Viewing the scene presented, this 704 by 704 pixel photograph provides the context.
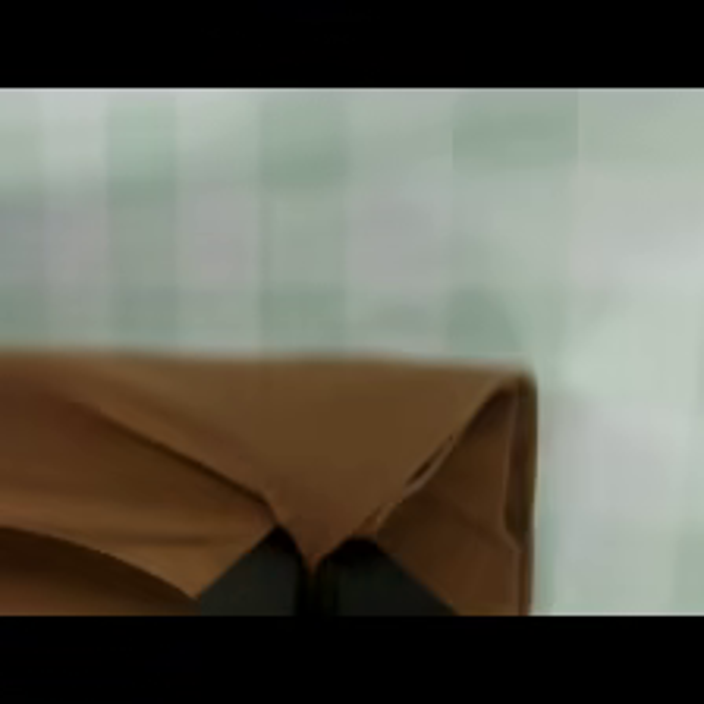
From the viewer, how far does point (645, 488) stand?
235mm

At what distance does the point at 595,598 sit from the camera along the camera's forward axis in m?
0.249

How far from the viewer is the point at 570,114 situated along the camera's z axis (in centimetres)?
22.6

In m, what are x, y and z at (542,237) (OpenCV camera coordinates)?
(0.078, -0.051, 0.237)

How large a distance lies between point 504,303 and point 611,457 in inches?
2.44

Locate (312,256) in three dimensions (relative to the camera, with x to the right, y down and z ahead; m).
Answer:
(0.003, -0.052, 0.276)

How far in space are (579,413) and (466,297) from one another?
5.5 cm

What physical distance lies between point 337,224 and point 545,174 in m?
0.075

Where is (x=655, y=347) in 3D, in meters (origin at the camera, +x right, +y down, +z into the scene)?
(0.109, -0.014, 0.225)

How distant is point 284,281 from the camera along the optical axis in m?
0.283

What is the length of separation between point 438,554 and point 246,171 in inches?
6.40

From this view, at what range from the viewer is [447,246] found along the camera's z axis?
0.824 feet

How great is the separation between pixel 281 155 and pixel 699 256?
148 millimetres

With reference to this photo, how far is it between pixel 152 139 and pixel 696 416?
0.755 ft

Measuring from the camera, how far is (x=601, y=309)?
9.10 inches

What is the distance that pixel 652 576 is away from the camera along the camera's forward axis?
23.9 centimetres

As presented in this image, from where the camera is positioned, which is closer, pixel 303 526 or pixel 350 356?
pixel 303 526

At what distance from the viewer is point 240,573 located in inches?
5.92

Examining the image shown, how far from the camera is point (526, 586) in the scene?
0.254 meters

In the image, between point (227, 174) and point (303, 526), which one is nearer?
point (303, 526)
